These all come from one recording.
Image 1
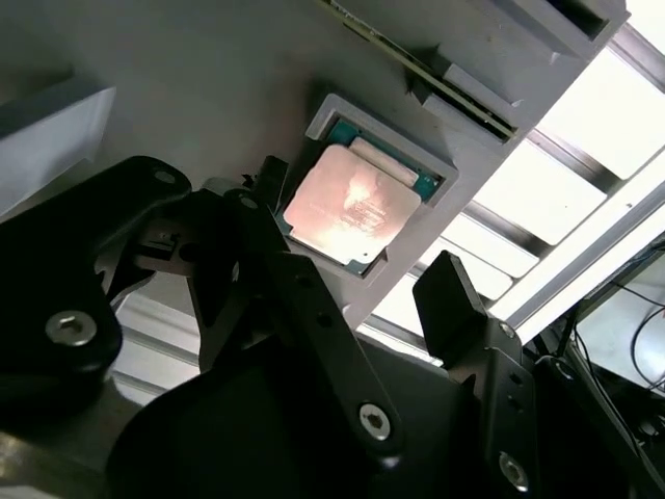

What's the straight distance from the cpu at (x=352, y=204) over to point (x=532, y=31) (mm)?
Approximately 82 mm
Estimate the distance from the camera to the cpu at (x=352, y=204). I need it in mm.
Approximately 157 mm
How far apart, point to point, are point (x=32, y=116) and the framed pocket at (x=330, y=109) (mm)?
Approximately 89 mm
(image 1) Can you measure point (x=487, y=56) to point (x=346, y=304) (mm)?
Approximately 123 mm
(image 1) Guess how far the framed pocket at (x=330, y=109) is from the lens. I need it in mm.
Approximately 140 mm
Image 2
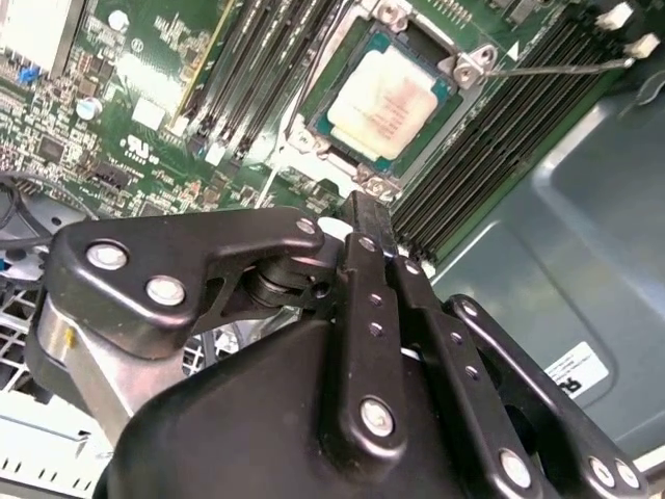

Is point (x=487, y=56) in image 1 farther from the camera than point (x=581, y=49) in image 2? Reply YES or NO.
NO
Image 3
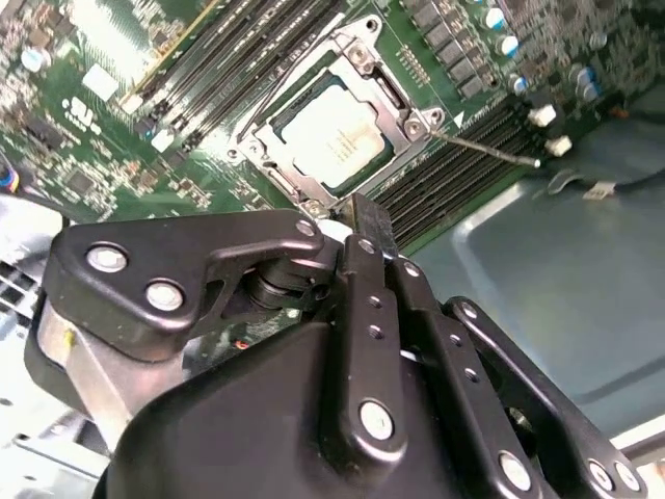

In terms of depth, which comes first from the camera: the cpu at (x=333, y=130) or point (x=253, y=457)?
Point (x=253, y=457)
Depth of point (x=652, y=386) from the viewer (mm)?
Approximately 129 mm
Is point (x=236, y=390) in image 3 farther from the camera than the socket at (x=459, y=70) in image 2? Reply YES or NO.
NO
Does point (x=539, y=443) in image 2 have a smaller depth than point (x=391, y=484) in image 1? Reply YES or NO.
NO
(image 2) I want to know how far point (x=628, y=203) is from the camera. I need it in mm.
Approximately 172 mm
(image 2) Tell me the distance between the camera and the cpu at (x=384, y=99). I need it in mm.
Approximately 197 mm
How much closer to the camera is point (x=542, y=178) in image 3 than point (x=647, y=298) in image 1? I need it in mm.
878 mm
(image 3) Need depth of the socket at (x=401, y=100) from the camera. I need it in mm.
Approximately 208 mm
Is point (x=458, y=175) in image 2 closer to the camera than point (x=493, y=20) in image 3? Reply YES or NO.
NO
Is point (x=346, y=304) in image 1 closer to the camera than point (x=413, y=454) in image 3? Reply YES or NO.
NO
